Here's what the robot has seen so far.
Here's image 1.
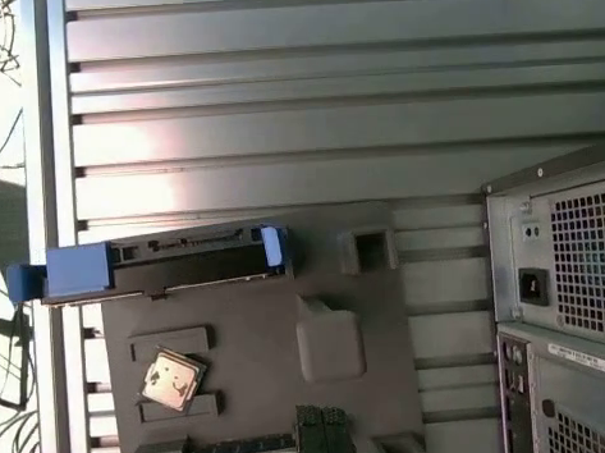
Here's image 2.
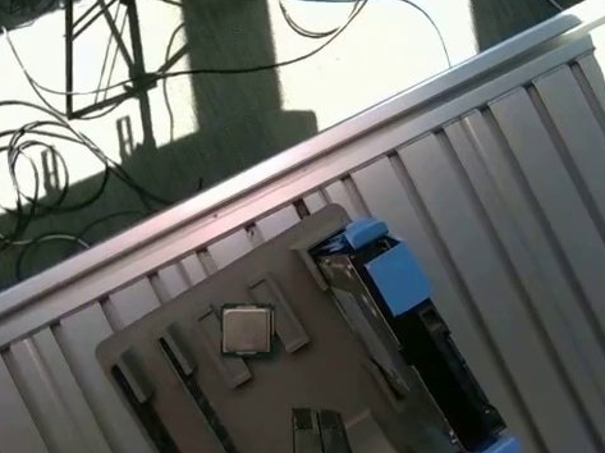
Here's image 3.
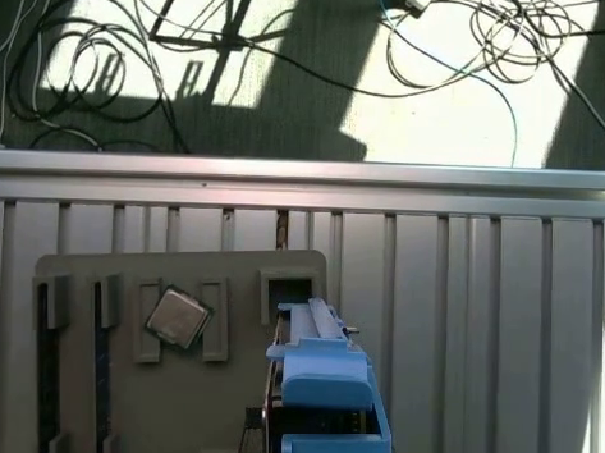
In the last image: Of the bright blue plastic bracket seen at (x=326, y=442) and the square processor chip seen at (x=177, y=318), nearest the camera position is the bright blue plastic bracket.
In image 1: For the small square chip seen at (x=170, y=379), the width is 1.4 in.
